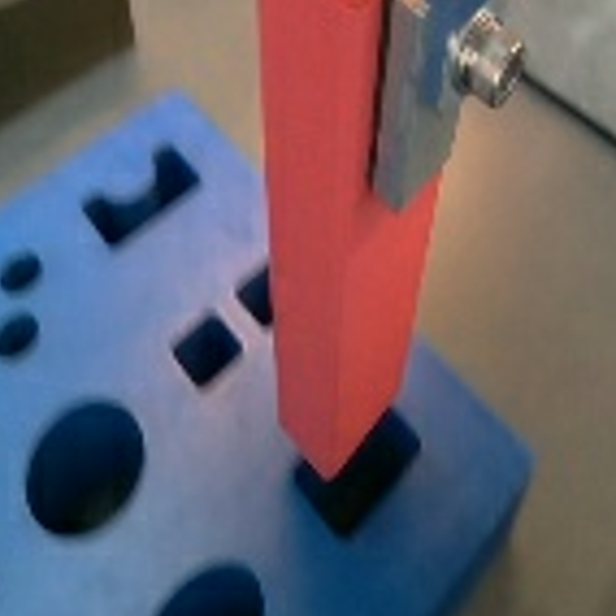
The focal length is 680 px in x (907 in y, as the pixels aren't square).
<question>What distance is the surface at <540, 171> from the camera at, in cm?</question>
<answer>39.4 centimetres</answer>
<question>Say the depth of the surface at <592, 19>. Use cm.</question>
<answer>41.0 centimetres</answer>
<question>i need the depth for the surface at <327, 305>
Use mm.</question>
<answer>169 millimetres</answer>
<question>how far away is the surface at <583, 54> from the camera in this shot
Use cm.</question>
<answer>41.2 centimetres</answer>
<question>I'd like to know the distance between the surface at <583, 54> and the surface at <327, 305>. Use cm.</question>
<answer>31.6 centimetres</answer>
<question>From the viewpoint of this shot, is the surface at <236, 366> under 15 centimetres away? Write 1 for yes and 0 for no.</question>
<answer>0</answer>
